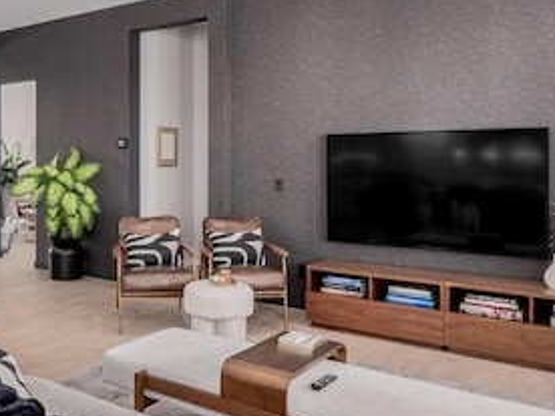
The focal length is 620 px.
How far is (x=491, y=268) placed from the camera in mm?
4623

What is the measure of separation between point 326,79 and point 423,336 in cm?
202

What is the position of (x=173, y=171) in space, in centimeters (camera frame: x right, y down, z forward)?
(-113, -39, 654)

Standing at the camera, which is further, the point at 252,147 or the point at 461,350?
the point at 252,147

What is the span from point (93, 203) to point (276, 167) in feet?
6.24

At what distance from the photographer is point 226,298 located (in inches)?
148

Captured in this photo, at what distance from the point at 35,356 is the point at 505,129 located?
3.38 meters

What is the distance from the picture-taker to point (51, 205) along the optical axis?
5810 millimetres

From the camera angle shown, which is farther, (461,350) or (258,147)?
(258,147)

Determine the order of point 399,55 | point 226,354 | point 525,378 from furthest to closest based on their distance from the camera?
point 399,55 → point 525,378 → point 226,354

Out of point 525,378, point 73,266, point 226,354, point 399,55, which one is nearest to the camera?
point 226,354

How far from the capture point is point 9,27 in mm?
6310

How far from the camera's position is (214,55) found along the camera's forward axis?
5358mm

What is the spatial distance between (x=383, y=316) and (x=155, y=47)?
11.3 ft

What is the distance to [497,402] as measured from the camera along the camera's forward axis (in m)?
2.55

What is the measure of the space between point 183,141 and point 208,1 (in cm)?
176

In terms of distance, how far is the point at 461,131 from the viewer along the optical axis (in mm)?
4570

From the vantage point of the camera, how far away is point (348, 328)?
4.67 m

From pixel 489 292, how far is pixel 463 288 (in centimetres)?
15

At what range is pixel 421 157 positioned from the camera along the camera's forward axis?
4.69m

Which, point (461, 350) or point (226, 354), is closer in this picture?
point (226, 354)

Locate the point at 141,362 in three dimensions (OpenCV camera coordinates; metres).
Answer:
(-0.61, 0.69, 2.72)

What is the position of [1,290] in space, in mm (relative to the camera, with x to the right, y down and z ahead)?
(-2572, 784, 5407)
